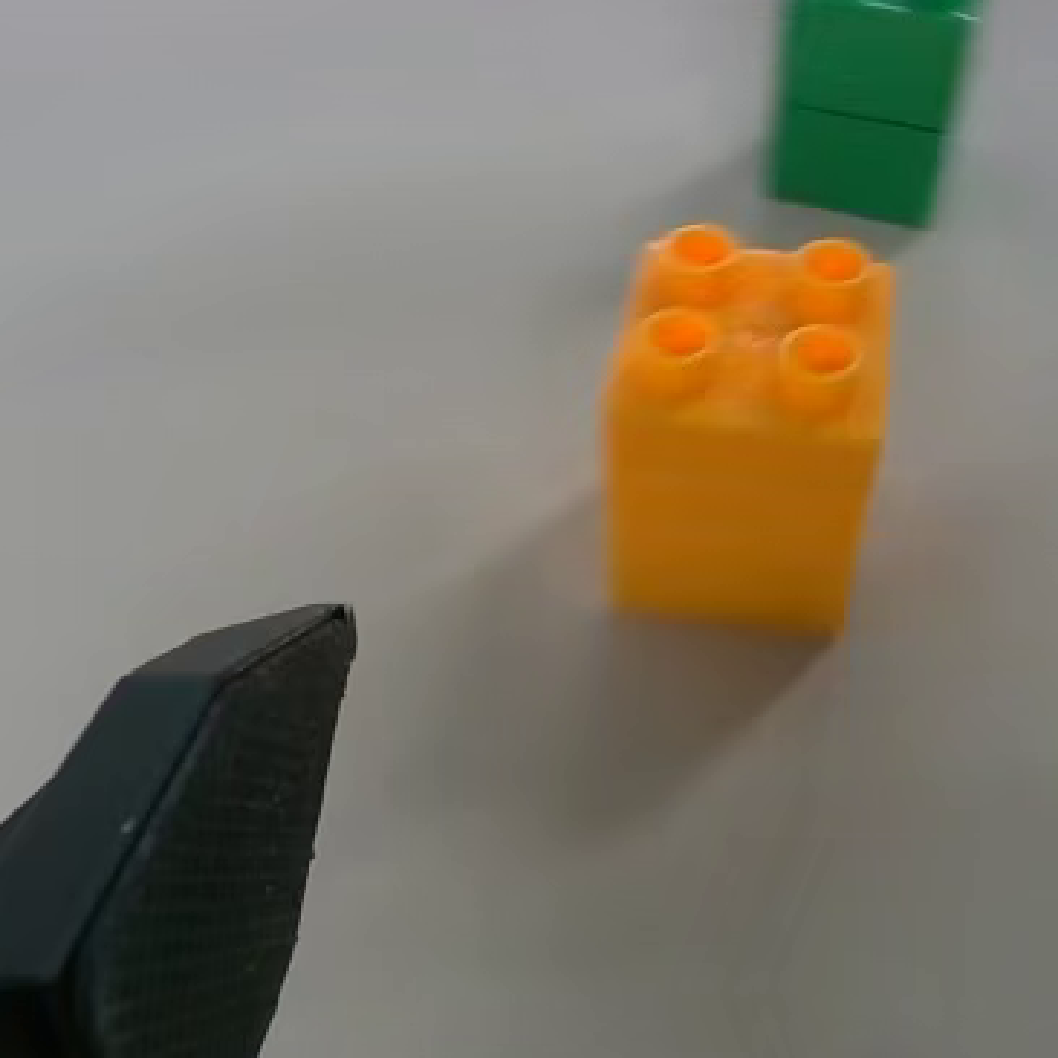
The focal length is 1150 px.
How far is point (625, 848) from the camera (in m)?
0.145
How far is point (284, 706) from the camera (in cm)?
8.3
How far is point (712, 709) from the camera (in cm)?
15.8
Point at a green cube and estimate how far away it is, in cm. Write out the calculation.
Position in the image: (854, 166)
Edges: (773, 152), (939, 181)
Size in pixels = √((939 - 773)² + (181 - 152)²) = 169 px
Physical size ≈ 3.2 cm
Distance = focal length · physical size / size in pixels = 1150 · 3.2 / 169 = 21.8 cm
